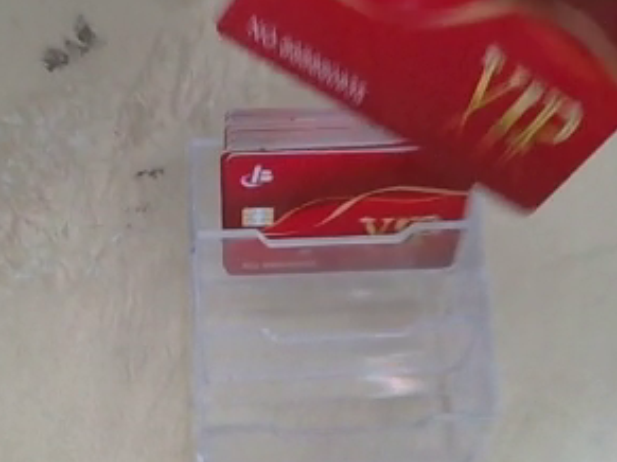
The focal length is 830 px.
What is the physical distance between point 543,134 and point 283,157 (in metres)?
0.119

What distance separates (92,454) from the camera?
31.2 cm

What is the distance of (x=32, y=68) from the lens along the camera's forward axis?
36.5cm

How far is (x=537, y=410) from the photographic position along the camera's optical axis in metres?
0.338

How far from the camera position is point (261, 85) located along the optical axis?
0.375 meters

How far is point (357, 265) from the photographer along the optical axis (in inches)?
12.15

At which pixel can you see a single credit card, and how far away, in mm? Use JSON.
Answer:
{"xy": [461, 68], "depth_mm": 157}

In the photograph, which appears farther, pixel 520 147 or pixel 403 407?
pixel 403 407

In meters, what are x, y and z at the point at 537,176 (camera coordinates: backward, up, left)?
(-0.175, 0.011, -0.047)

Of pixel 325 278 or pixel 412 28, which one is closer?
pixel 412 28

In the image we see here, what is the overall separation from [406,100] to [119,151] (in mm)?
222

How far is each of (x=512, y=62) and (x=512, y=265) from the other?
21.1cm

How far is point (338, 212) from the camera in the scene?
29.3 centimetres

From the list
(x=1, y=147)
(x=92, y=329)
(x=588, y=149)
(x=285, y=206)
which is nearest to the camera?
(x=588, y=149)

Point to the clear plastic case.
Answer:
[338, 376]

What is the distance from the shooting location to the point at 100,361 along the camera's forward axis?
1.065 ft

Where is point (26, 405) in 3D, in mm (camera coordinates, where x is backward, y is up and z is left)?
(-315, -68, 110)

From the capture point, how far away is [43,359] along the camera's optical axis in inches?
12.69

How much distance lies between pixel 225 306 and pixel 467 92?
198 mm
